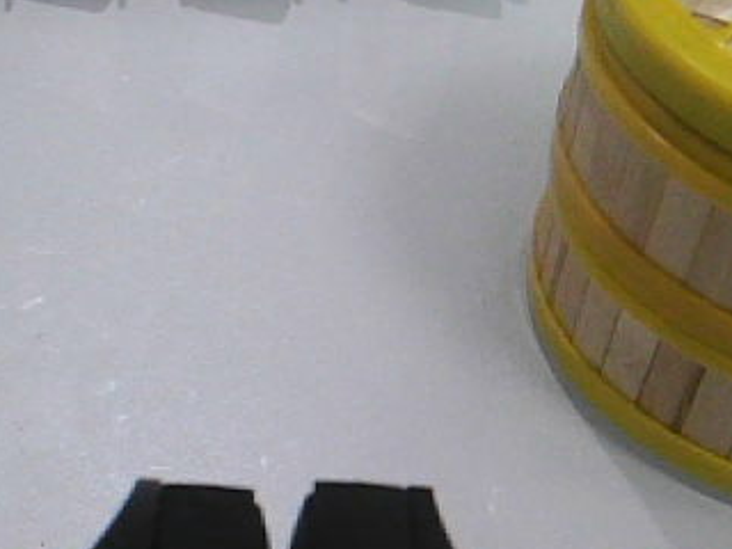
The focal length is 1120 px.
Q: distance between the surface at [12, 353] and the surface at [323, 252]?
13.8 centimeters.

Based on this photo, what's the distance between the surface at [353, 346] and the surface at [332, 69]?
19.1 centimeters.

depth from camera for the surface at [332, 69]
58.4 centimeters.

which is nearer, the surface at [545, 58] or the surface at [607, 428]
The surface at [607, 428].

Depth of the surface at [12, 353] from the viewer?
43.3 centimeters.

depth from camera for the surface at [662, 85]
34.5 centimeters.

